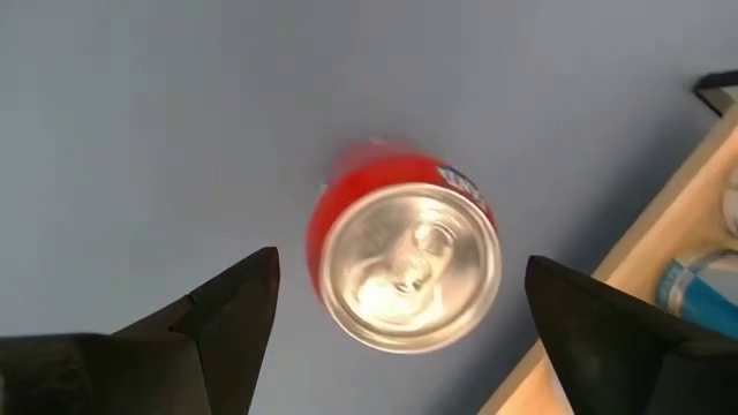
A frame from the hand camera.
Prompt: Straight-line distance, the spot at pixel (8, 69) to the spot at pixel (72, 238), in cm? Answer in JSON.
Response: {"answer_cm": 9.7}

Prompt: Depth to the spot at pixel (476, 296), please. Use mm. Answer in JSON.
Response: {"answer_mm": 128}

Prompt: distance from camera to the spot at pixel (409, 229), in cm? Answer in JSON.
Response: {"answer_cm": 12.3}

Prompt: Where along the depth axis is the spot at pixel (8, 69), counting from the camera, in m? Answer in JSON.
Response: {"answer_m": 0.201}

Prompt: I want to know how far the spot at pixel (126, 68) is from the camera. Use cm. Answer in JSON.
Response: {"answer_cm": 20.8}

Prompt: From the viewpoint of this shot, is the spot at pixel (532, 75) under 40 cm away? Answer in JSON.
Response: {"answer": true}

